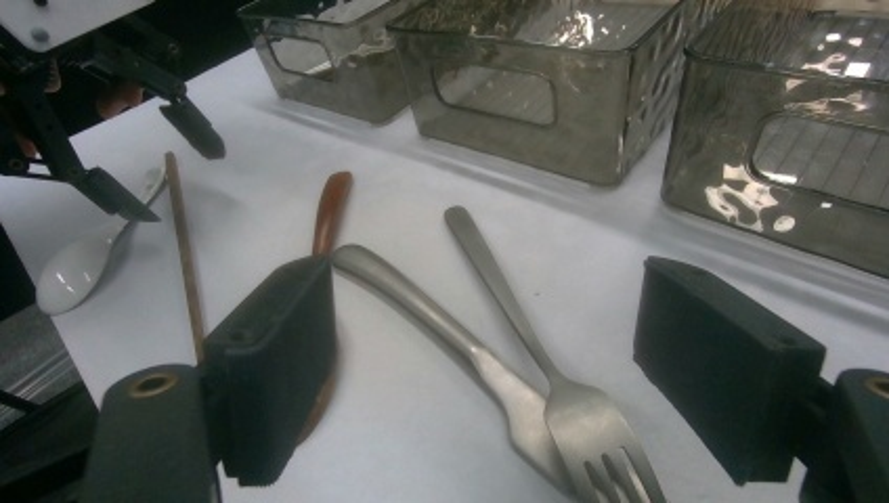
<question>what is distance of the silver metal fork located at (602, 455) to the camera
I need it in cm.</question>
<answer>~13.6 centimetres</answer>
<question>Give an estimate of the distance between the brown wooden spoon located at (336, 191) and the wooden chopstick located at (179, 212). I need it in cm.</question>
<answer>~12.3 centimetres</answer>
